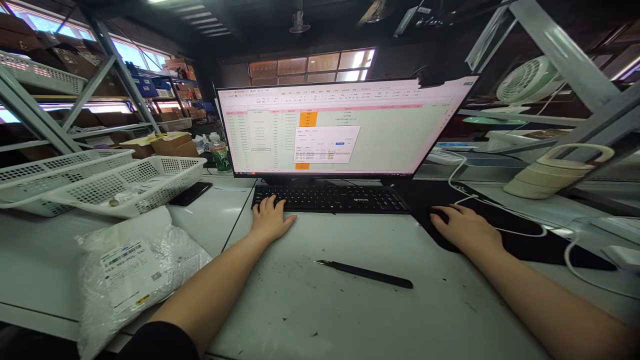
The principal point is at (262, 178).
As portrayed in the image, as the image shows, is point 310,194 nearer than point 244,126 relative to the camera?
No

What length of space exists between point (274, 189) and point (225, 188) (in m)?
0.210

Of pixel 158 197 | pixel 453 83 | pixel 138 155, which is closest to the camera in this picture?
pixel 453 83

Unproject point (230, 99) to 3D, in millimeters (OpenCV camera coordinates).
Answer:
(-77, -255, 382)

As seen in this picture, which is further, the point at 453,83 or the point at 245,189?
the point at 245,189

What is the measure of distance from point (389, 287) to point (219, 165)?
71.4cm

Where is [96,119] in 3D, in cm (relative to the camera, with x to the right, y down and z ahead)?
(-236.5, -110.8, 224.4)

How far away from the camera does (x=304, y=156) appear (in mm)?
461

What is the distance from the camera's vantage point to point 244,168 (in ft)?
1.686

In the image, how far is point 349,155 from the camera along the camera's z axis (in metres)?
0.446

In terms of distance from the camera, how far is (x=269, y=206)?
429 millimetres

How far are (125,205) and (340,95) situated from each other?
2.109 ft

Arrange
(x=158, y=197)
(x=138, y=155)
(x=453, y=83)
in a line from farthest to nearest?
(x=138, y=155)
(x=158, y=197)
(x=453, y=83)

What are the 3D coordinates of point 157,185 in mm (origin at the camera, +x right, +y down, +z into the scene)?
(-332, 30, 501)

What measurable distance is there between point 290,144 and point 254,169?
0.152 meters

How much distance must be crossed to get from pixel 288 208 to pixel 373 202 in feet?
0.824

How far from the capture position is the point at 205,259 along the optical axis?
33.3 centimetres

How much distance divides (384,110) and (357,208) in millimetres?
333

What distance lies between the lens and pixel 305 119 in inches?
15.44

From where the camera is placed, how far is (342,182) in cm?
59.6

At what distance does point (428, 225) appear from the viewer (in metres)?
0.397

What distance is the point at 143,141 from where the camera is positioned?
0.776m
